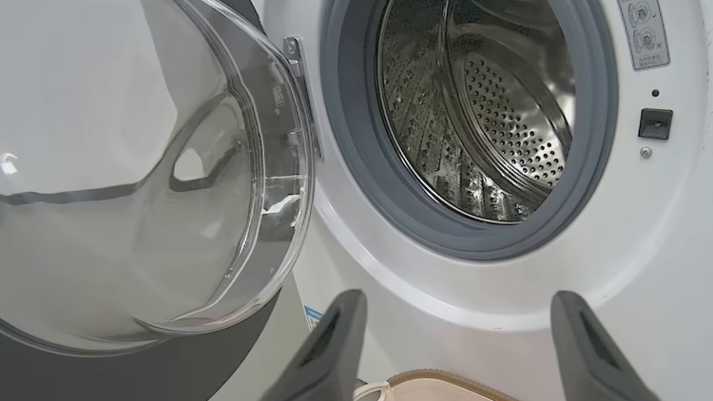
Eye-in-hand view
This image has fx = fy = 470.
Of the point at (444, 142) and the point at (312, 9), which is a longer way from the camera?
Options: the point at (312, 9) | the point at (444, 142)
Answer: the point at (444, 142)
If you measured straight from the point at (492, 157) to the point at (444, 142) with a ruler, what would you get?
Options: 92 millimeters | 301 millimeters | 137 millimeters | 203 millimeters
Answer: 92 millimeters
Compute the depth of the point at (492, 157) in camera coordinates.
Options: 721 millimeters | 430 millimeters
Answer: 721 millimeters
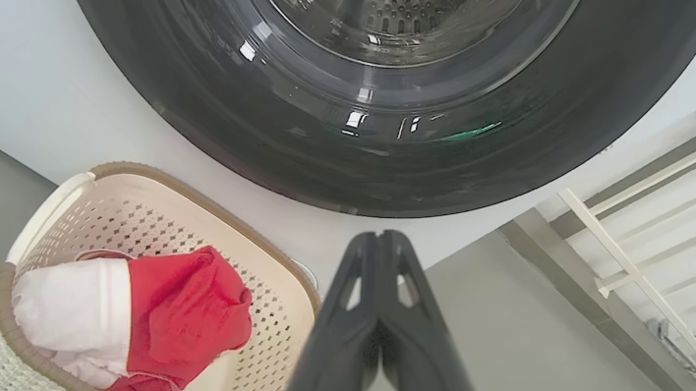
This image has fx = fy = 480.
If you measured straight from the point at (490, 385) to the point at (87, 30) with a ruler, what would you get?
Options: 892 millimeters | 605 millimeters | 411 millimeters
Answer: 892 millimeters
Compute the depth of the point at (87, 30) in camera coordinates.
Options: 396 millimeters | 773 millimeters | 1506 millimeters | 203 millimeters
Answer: 396 millimeters
